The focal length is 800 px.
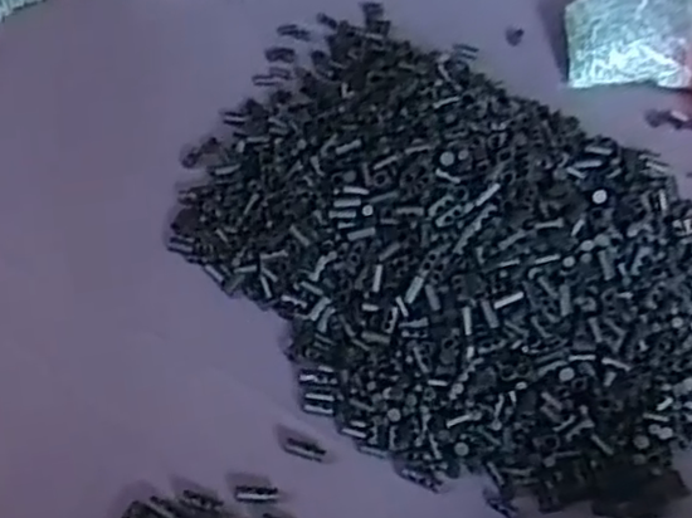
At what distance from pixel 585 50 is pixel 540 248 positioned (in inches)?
14.21

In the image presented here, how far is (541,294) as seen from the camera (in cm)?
54.5

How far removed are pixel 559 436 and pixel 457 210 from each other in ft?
0.52

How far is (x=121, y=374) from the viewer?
498mm

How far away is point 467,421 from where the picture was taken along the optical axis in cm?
50.7

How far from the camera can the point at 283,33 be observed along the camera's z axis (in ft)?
2.69

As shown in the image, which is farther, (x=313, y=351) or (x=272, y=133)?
(x=272, y=133)

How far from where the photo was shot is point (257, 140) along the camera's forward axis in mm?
658

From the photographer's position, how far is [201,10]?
0.82m

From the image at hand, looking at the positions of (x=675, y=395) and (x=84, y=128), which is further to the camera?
(x=84, y=128)

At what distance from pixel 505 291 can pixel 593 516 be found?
0.484 ft

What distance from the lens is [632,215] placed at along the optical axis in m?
0.61

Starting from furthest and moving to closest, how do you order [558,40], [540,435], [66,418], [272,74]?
[558,40] → [272,74] → [540,435] → [66,418]

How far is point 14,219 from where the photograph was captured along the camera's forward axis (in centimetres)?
57.2

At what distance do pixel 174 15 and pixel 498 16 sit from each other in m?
0.34

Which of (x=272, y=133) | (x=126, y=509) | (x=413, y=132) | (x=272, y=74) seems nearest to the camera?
(x=126, y=509)

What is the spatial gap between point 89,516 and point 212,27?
0.53 m

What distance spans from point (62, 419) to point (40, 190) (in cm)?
21.4

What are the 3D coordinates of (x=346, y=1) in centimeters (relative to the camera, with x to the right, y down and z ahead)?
(-1.0, -25.3, 89.4)

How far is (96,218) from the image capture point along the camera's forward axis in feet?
1.93

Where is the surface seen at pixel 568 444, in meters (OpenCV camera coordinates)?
(0.131, 0.116, 0.516)

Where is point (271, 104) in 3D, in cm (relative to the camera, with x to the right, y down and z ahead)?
(-6.9, -12.8, 72.3)
